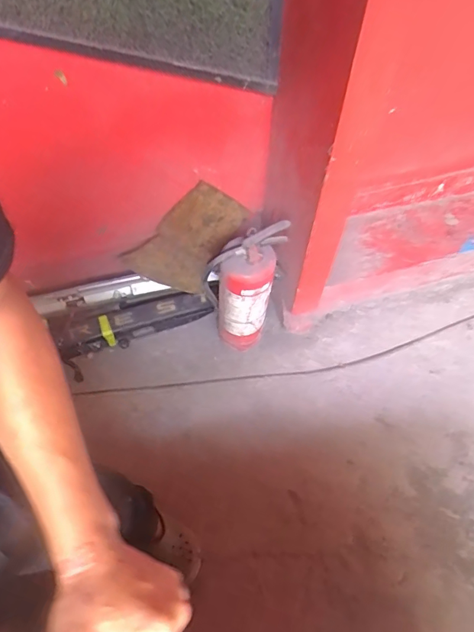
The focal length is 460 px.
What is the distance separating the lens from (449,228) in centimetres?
131.2

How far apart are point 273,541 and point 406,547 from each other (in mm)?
326

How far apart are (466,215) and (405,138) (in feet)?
1.04

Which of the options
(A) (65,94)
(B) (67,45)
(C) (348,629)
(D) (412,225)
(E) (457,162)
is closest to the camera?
(B) (67,45)

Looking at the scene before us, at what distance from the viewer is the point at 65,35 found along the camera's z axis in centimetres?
74.5

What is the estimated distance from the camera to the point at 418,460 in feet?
4.03

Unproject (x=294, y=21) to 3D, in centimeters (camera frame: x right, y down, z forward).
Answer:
(9.3, -47.5, 75.7)

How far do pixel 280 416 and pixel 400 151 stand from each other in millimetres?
776

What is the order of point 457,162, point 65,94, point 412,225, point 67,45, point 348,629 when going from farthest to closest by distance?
point 412,225, point 457,162, point 348,629, point 65,94, point 67,45

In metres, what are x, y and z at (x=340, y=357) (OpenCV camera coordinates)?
(0.307, 0.123, 1.384)

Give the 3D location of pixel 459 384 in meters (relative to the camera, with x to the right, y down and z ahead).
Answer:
(0.613, 0.189, 1.296)

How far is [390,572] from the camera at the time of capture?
112.4 cm

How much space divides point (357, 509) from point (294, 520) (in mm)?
164

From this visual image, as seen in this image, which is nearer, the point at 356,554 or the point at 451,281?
the point at 356,554

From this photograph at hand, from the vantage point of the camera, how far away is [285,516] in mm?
1202

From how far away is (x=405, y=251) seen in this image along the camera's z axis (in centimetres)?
131.2

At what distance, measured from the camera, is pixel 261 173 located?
123.3cm

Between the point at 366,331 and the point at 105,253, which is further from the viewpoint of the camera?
the point at 366,331

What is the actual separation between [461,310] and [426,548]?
2.138 ft

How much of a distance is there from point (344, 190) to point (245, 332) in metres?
0.52

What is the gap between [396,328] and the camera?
4.553 ft

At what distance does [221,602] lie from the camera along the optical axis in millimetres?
1120

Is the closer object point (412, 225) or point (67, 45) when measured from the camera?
point (67, 45)
